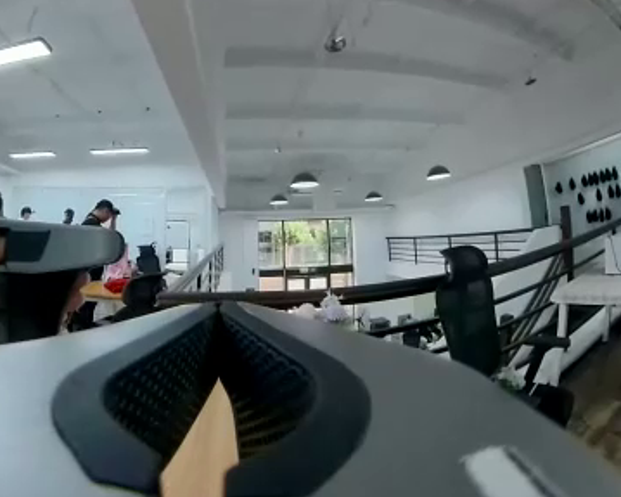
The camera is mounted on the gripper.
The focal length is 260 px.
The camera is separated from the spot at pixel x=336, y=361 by 0.08 m.
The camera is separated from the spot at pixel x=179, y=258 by 5.49 m.
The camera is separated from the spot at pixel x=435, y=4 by 2.21 m.
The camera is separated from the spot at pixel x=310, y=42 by 2.78 m.
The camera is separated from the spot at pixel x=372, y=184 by 7.92 m.
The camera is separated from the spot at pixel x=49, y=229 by 0.10 m.
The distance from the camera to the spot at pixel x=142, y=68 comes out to 2.56 m.
